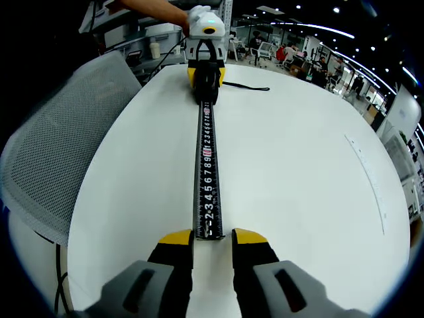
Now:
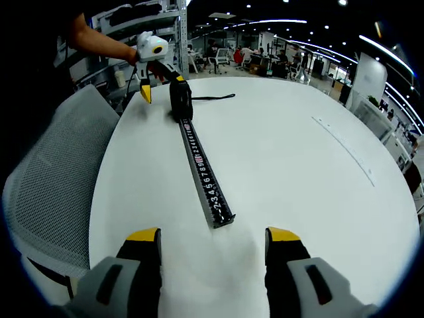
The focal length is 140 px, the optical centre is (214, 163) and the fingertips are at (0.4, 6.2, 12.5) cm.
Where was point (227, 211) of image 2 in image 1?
[218, 227]
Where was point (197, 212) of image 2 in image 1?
[186, 214]
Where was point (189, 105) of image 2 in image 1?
[214, 87]
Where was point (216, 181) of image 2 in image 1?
[217, 185]
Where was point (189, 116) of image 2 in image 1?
[213, 100]
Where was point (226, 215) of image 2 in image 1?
[216, 232]
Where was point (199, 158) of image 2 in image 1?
[208, 150]
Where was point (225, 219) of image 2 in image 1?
[213, 236]
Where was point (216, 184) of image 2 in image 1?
[217, 189]
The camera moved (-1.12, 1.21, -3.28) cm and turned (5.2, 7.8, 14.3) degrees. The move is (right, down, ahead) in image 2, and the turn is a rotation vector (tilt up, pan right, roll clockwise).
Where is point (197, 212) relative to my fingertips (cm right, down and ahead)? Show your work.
Match in image 1: (186, 214)
Lens distortion: small
With the camera's turn undone = (186, 214) rotated by (-5.2, -7.8, -14.3) degrees = (180, 239)
Parallax in y = 239 − 212 = 27 px
Pixels from centre = 239 − 163 = 76 px
Depth = (focal length × move down − pixels from centre × move ahead) / parallax = (140 × 1.21 − 76 × (-3.28)) / 27 = (169.4 − (-249.28)) / 27 = 418.68 / 27 = 15.5 cm
Right of the camera ≈ -1.9 cm
Down from the camera ≈ 5.6 cm
Offset = (right, down, depth) − fingertips = (-1.9, 5.6, 15.5) − (0.4, 6.2, 12.5) = (-2.3, -0.6, 3.0) cm
Between the fingers? no
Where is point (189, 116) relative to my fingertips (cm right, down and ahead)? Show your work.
Match in image 1: (213, 100)
Lens distortion: small
With the camera's turn undone = (213, 100) rotated by (-5.2, -7.8, -14.3) degrees = (181, 118)
Parallax in x = 181 − 189 = -8 px, too small to triangulate
Estimated depth ≈ 29.4 cm
Right of the camera ≈ -5.4 cm
Down from the camera ≈ -10.5 cm
Offset = (right, down, depth) − fingertips = (-5.4, -10.5, 29.4) − (0.4, 6.2, 12.5) = (-5.8, -16.7, 16.9) cm
Between the fingers? no
